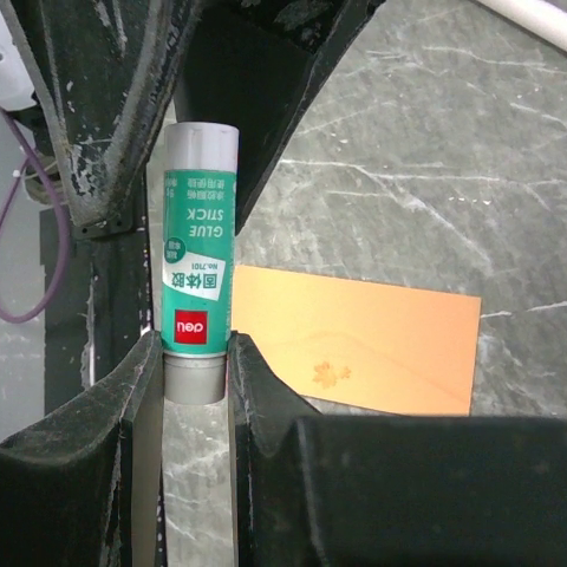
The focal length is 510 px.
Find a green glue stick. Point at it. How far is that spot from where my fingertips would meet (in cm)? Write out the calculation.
Where the fingertips would meet: pixel (200, 345), depth ≈ 14.9 cm
Green glue stick: pixel (202, 144), depth ≈ 12.9 cm
Ahead = object depth − fingertip depth = 12.9 − 14.9 = -2.0 cm
Right of the fingertips ≈ 0.1 cm
Down from the fingertips ≈ -5.3 cm
Distance = √(ahead² + right² + down²) = √((-2.0)² + 0.1² + (-5.3)²) = 5.7 cm
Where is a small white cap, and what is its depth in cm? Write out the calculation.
Position in the image: (195, 375)
Edges: (194, 358), (194, 404)
Size in pixels = 404 − 358 = 46 px
Physical size ≈ 1.3 cm
Depth = focal length × physical size ÷ size in pixels = 510 × 1.3 ÷ 46 = 14.4 cm
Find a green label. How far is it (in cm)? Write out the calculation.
Position in the image: (199, 191)
Edges: (196, 354), (200, 171)
Size in pixels = √((200 − 196)² + (354 − 171)²) = 183 px
Physical size ≈ 4.7 cm
Depth = focal length × physical size ÷ size in pixels = 510 × 4.7 ÷ 183 = 13.1 cm
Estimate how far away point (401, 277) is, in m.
0.458
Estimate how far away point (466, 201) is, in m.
0.461
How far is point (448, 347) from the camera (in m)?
0.430
